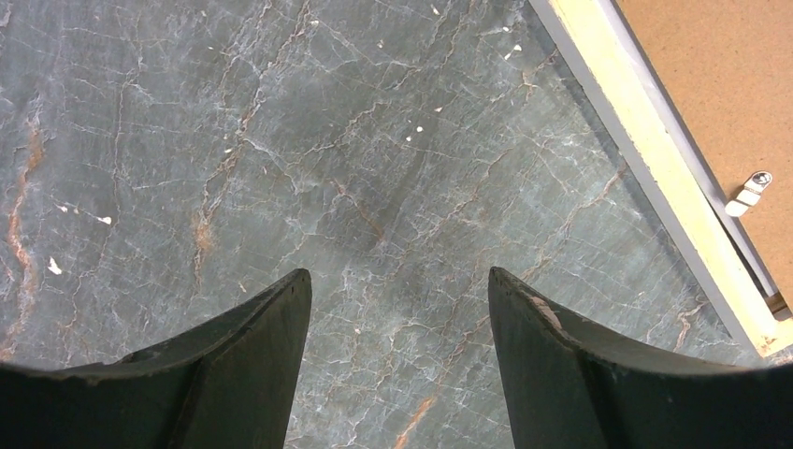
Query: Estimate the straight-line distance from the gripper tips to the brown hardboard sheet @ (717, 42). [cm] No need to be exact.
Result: Something like 18 cm.
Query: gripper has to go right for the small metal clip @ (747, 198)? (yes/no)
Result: yes
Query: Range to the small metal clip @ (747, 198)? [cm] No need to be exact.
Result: Looks like 19 cm.
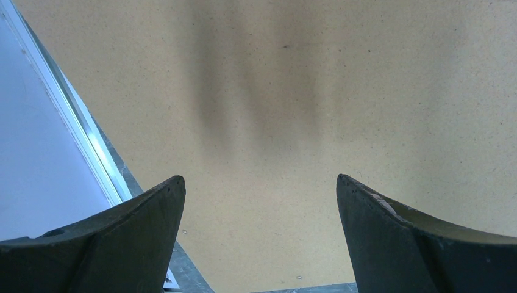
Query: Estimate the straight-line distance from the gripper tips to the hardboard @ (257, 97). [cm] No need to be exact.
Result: Something like 5 cm.
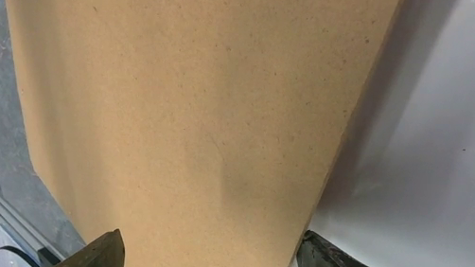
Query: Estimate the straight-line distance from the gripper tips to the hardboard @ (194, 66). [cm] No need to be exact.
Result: Something like 8 cm.
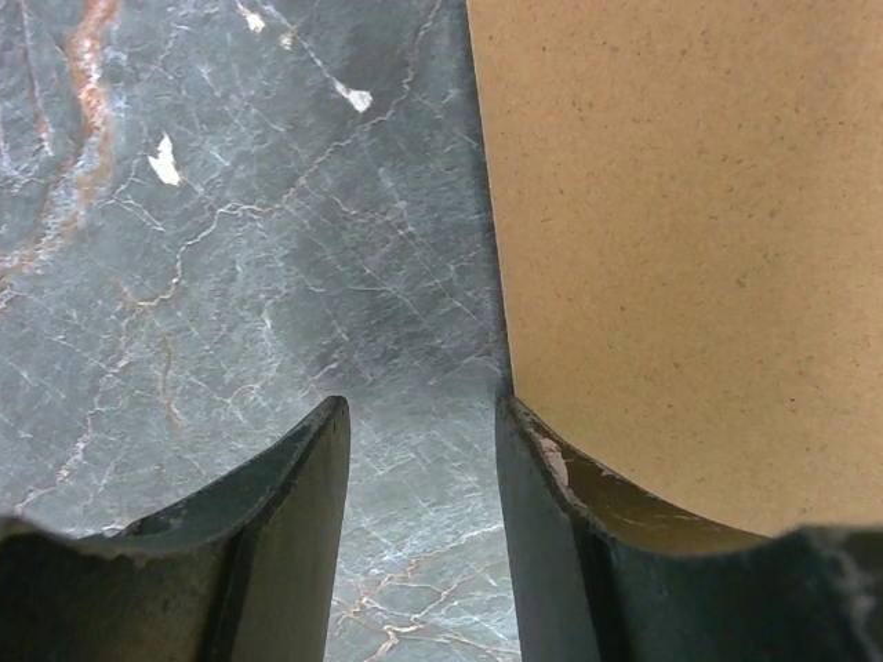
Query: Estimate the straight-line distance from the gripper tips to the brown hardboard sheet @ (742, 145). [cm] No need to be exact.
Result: Something like 9 cm.
